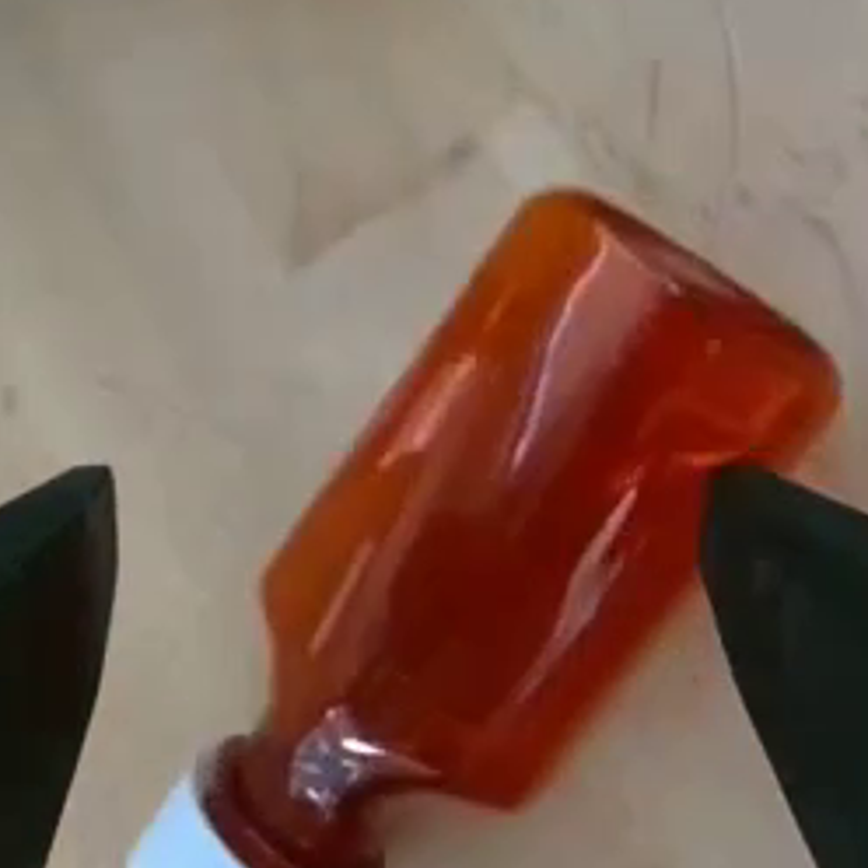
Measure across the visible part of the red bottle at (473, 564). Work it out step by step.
Physical size: about 4.2 cm
Opposite edges: (338, 470), (625, 671)
Apparent size = sqrt((625 - 338)^2 + (671 - 470)^2) = 350 px
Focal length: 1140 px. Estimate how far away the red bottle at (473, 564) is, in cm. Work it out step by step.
Distance = focal length * physical size / apparent size = 1140 * 4.2 / 350 = 13.7 cm
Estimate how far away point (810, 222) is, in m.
0.148
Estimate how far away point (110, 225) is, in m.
0.193
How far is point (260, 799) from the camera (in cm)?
14.1
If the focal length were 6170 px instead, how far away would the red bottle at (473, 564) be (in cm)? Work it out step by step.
Distance = focal length * physical size / apparent size = 6170 * 4.2 / 350 = 74.0 cm
